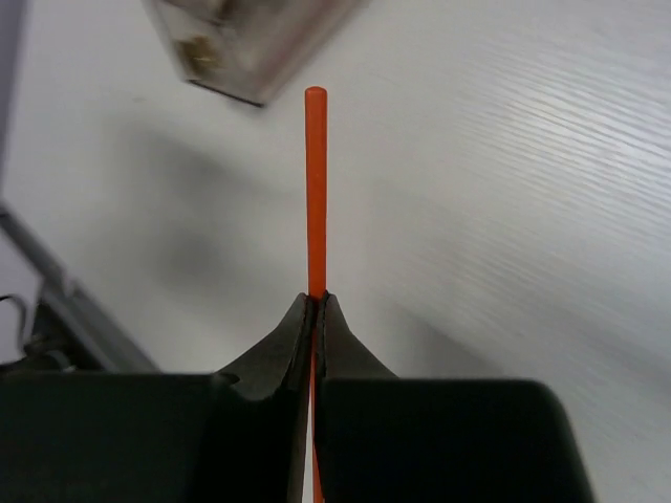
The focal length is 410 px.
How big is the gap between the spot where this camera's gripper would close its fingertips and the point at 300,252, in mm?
125

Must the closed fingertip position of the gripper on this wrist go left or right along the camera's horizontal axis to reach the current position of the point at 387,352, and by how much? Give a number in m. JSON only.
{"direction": "right", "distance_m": 0.037}

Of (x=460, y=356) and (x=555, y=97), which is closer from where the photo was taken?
(x=555, y=97)

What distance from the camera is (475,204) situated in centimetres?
21.2

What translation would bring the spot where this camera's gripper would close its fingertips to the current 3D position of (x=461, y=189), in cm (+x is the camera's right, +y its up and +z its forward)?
(7.2, 5.3, 6.6)

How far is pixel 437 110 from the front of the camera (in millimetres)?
219

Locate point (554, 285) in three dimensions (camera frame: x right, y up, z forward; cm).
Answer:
(10.5, -1.3, 19.6)

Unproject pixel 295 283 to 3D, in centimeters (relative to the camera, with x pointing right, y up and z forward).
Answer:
(-2.7, -1.7, 27.6)

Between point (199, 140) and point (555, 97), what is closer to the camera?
point (555, 97)

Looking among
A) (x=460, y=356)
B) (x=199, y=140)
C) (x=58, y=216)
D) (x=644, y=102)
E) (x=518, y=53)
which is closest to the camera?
(x=644, y=102)

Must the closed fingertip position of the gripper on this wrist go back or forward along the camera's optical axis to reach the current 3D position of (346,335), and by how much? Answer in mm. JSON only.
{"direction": "back", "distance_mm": 47}

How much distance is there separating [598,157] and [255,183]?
0.20 m

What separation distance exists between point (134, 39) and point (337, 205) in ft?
0.81

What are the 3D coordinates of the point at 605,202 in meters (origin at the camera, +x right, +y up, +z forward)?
(0.121, 0.025, 0.183)

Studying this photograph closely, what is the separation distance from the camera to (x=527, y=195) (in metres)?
0.20

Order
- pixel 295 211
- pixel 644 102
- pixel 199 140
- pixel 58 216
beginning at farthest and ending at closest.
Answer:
pixel 58 216 > pixel 199 140 > pixel 295 211 > pixel 644 102

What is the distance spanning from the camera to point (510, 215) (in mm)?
204

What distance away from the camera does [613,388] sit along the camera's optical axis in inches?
7.31

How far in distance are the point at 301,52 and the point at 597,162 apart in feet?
0.60

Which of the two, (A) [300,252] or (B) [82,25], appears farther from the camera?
(B) [82,25]

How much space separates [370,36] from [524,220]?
136mm

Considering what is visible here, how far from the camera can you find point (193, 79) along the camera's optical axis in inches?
9.99

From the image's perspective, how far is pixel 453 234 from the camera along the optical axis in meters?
0.22

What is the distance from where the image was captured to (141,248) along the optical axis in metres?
0.36

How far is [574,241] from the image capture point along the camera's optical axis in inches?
7.49

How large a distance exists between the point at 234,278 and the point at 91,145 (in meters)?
0.22

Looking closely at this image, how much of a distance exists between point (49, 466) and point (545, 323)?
210 millimetres
